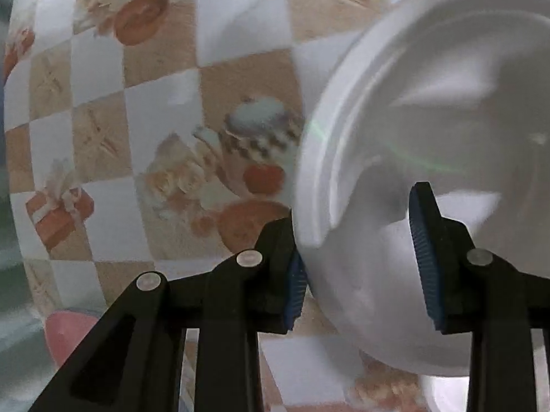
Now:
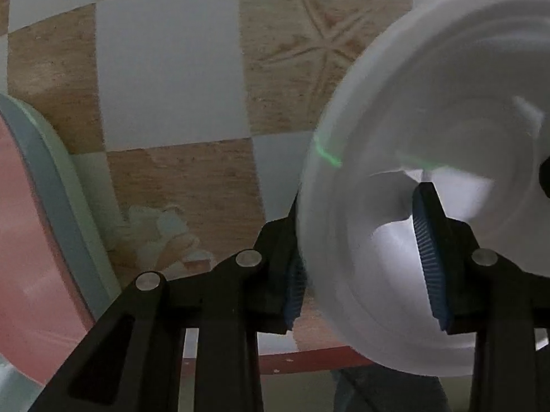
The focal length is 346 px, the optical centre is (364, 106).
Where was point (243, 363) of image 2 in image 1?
on the gripper
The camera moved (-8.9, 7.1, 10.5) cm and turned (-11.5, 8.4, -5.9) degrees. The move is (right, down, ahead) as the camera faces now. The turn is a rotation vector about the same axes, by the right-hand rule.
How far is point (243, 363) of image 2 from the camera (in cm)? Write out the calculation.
In image 1: it moves with the camera, so can't triangulate
Estimated depth ≈ 4.8 cm
